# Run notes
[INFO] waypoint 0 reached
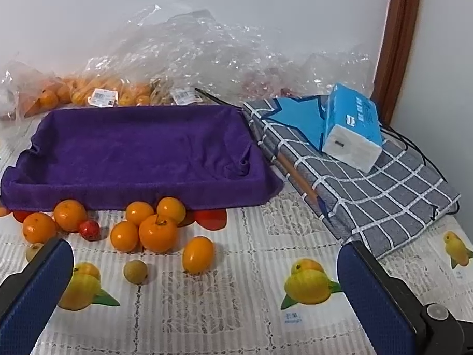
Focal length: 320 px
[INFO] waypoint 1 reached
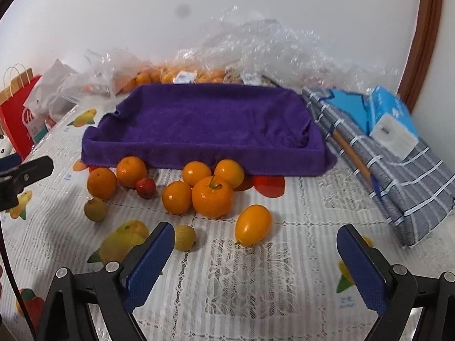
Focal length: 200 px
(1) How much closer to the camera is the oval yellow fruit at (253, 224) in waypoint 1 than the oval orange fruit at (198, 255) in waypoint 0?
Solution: 136 mm
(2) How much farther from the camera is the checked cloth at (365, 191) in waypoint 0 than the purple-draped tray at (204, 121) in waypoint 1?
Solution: 78 mm
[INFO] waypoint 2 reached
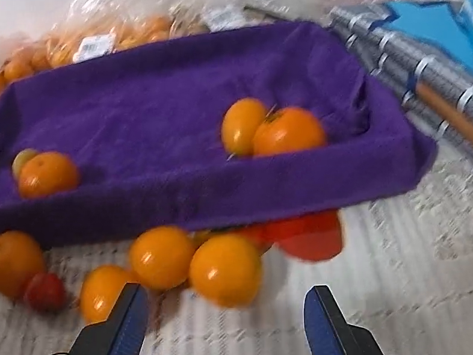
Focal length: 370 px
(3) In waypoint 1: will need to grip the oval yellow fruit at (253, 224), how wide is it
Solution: around 32 mm
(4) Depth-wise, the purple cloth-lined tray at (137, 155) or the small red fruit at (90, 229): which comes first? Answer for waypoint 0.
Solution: the small red fruit
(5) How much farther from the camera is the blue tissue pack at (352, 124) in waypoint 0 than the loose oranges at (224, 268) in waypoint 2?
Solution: 280 mm
